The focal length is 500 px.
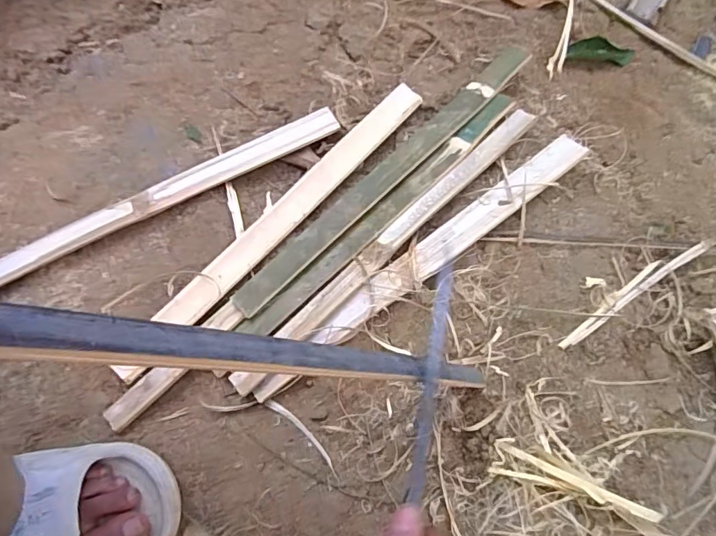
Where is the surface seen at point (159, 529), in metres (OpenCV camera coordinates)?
(-0.162, 0.217, 0.414)

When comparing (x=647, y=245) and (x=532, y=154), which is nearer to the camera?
(x=647, y=245)

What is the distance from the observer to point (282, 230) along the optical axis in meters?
0.52

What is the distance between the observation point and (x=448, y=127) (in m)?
0.53

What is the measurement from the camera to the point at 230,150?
0.58 m

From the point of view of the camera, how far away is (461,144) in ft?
1.71

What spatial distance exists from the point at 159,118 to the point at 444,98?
0.33m

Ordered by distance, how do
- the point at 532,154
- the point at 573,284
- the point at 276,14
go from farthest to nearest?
1. the point at 276,14
2. the point at 532,154
3. the point at 573,284

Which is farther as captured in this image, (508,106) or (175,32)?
(175,32)

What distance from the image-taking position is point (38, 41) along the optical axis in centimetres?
71.6

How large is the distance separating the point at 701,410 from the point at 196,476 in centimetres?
45.1

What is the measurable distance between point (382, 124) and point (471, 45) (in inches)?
6.29

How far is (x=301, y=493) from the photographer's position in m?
0.43

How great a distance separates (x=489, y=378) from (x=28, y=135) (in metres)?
0.59

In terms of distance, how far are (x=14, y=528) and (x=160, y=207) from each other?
0.31 metres

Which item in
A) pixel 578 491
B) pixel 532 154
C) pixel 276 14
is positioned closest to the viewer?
pixel 578 491

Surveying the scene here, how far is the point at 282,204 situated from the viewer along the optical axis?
528 millimetres

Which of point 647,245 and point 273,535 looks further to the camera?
point 647,245

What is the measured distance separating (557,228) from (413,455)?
264 millimetres

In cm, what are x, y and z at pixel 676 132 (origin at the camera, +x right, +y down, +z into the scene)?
(34.8, -14.6, 52.3)

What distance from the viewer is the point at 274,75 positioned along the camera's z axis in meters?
0.62

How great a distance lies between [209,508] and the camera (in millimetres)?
441

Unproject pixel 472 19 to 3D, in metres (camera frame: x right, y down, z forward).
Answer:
(0.139, -0.292, 0.609)
